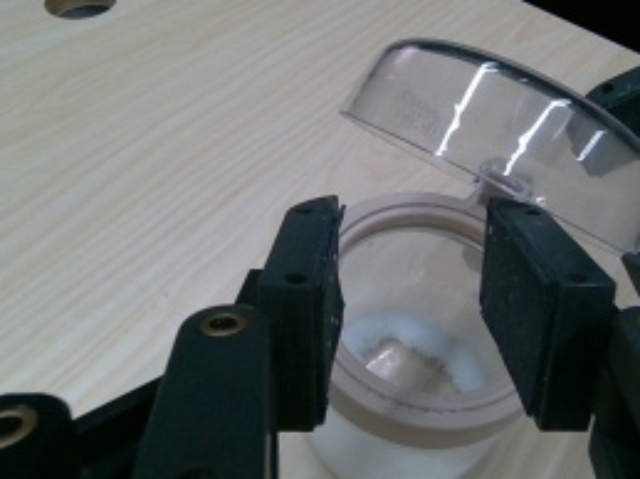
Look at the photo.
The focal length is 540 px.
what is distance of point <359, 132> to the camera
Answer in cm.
approximately 33.4 centimeters
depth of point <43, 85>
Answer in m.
approximately 0.355 meters
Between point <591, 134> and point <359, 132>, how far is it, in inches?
approximately 8.9 inches
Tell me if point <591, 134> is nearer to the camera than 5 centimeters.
nope
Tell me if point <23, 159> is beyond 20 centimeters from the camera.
yep
